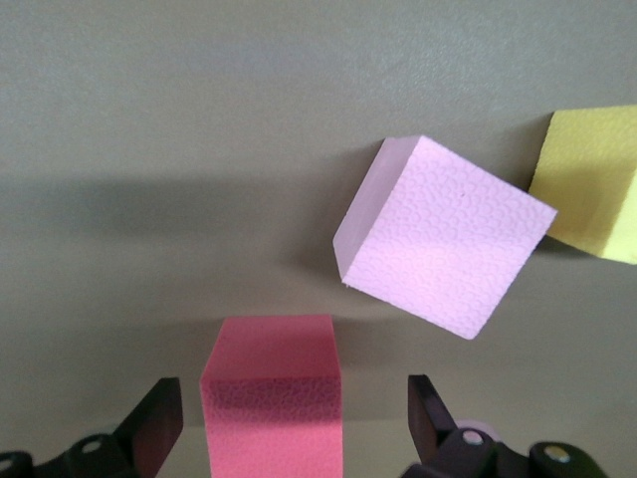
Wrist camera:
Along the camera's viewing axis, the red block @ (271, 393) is 16 centimetres out.
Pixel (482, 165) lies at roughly 20 centimetres from the camera.
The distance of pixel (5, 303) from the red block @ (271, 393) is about 16 centimetres.
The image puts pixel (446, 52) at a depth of 18 centimetres.
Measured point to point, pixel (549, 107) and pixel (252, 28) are 15 centimetres apart.
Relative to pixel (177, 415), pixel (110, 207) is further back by 5 centimetres.
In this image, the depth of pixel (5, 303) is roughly 21 centimetres.
